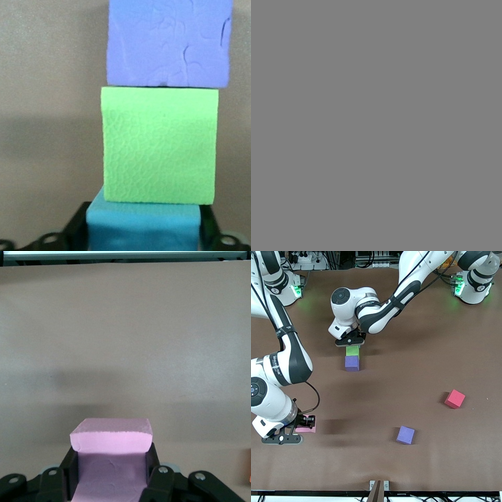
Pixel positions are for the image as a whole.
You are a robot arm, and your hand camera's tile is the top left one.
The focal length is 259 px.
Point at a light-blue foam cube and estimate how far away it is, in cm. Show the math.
Pixel: (144, 248)
Edge pixels: (88, 235), (198, 235)
Apparent span = 198 − 88 = 110 px
Real span ≈ 5.5 cm
Depth = focal length × real span / apparent span = 259 × 5.5 / 110 = 12.9 cm
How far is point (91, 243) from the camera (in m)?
0.130
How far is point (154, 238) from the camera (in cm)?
12.9
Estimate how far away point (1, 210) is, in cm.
20.0
